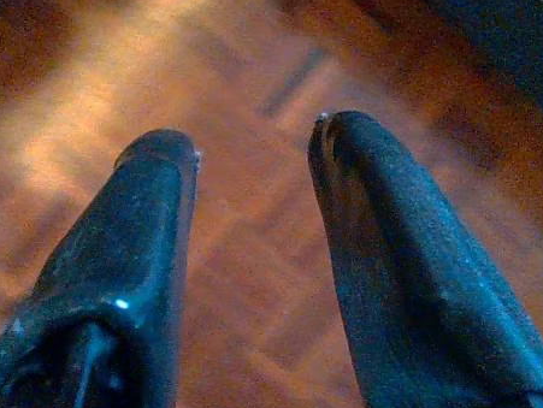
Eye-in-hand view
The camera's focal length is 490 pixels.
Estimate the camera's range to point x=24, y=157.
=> The distance between the camera and point x=24, y=157 comes out to 60.6 centimeters.
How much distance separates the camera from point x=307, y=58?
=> Relative to the camera, point x=307, y=58 sits at a depth of 66.0 centimeters.
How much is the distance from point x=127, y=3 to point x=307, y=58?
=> Straight-line distance, point x=127, y=3 to point x=307, y=58: 25.2 centimeters.
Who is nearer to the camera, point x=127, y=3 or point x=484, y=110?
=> Of the two, point x=127, y=3 and point x=484, y=110, the one nearest the camera is point x=127, y=3.
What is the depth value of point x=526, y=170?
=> Relative to the camera, point x=526, y=170 sits at a depth of 83.6 centimeters.
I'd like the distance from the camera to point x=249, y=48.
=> The camera sees point x=249, y=48 at a depth of 63.8 centimeters.
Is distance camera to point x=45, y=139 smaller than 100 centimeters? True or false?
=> True.
